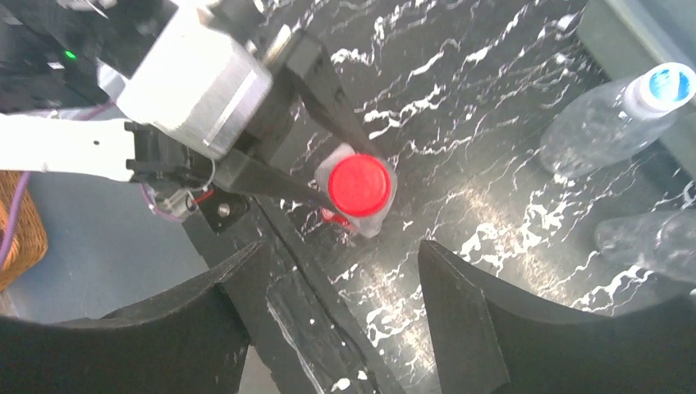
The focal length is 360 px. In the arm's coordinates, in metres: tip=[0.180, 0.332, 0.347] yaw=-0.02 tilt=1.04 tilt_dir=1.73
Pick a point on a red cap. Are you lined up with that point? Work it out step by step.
Red cap: pixel (359, 178)
Where the gripper would land, going straight down: (415, 250)
Gap right in the image ≈ 0.000 m
Gap up in the image ≈ 0.034 m
Image right, in the arm's axes = (cos(yaw), sin(yaw)) = (cos(-0.02), sin(-0.02)) = (1.000, -0.020)
Image up, in the arm's axes = (-sin(yaw), cos(yaw)) = (0.020, 1.000)
Move = gap right × image right + gap up × image up = 0.000 × (1.000, -0.020) + 0.034 × (0.020, 1.000) = (0.001, 0.034) m
Target = tip + move = (0.180, 0.332) + (0.001, 0.034) = (0.181, 0.366) m
Distance to move = √(0.001² + 0.034²) = 0.034 m
Lined up (within 0.02 m)? 0.034 ≥ 0.02, so no
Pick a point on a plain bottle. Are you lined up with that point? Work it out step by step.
Plain bottle: pixel (620, 116)
Where the gripper would land, going straight down: (415, 250)
Gap right in the image ≈ 0.171 m
Gap up in the image ≈ 0.097 m
Image right, in the arm's axes = (cos(yaw), sin(yaw)) = (cos(-0.02), sin(-0.02)) = (1.000, -0.020)
Image up, in the arm's axes = (-sin(yaw), cos(yaw)) = (0.020, 1.000)
Move = gap right × image right + gap up × image up = 0.171 × (1.000, -0.020) + 0.097 × (0.020, 1.000) = (0.173, 0.094) m
Target = tip + move = (0.180, 0.332) + (0.173, 0.094) = (0.353, 0.426) m
Distance to move = √(0.173² + 0.094²) = 0.197 m
Lined up (within 0.02 m)? 0.197 ≥ 0.02, so no
